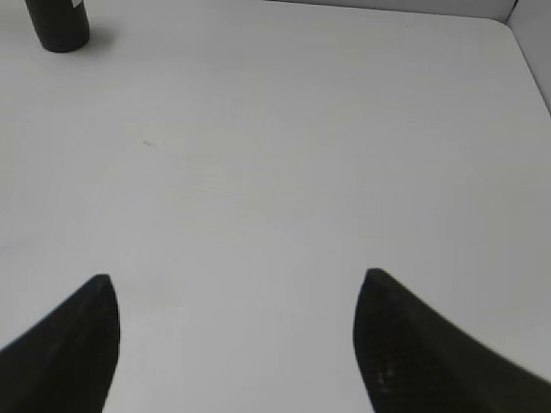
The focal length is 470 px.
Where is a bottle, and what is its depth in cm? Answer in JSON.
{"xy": [61, 21], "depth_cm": 50.3}
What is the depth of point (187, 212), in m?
0.401
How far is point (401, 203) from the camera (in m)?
0.411
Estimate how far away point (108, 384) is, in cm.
11.2
